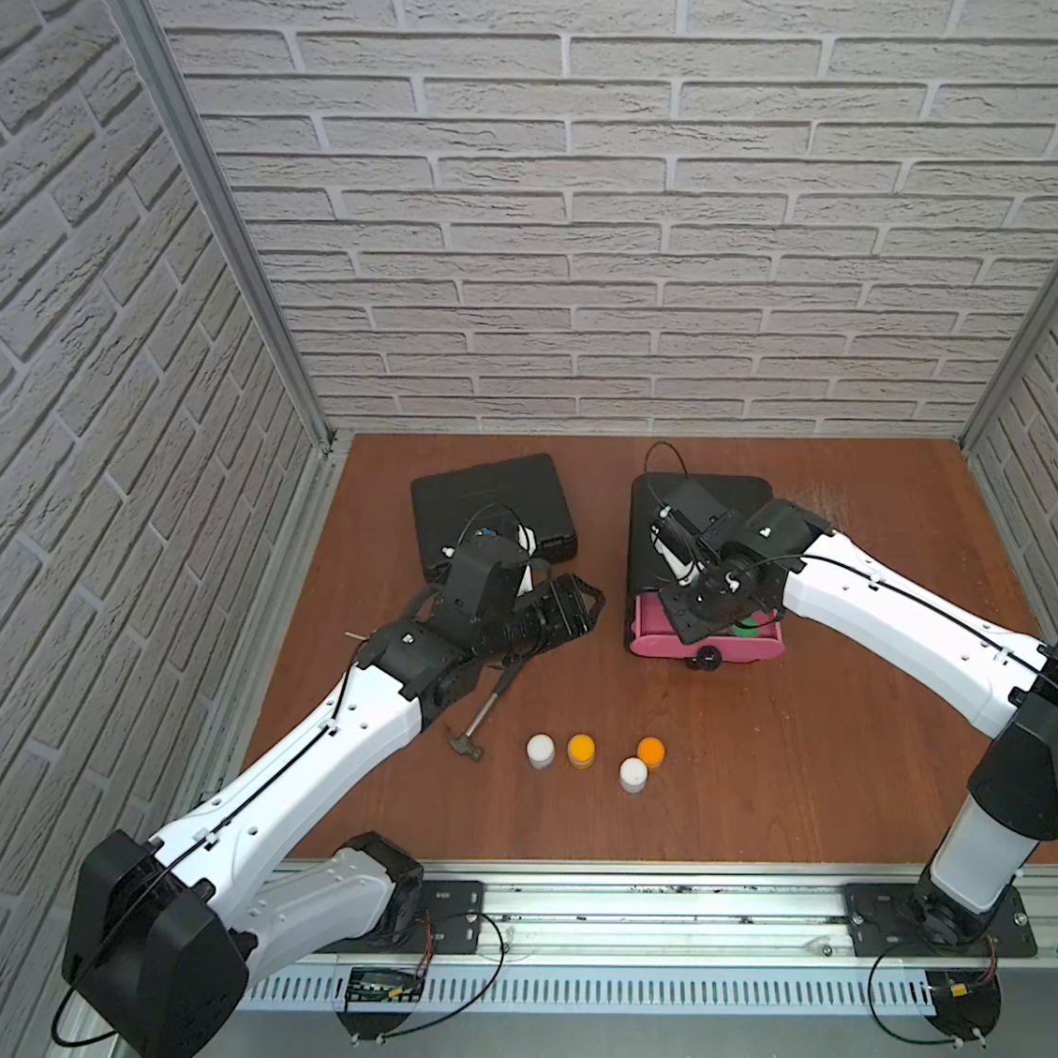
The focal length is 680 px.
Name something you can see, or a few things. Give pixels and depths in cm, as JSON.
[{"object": "orange paint can", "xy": [650, 750], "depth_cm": 84.4}, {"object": "hammer with black handle", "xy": [466, 744], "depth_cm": 87.2}, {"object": "right small connector board", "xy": [961, 998], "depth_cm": 72.0}, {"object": "yellow paint can", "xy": [581, 752], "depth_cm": 85.2}]
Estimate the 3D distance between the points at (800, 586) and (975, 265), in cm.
74.7
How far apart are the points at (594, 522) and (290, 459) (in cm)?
54.0
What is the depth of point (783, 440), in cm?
123.7
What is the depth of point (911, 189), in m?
0.919
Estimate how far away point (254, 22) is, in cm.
77.1
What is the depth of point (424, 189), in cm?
92.4
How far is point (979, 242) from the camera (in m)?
0.980
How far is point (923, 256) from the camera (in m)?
0.996
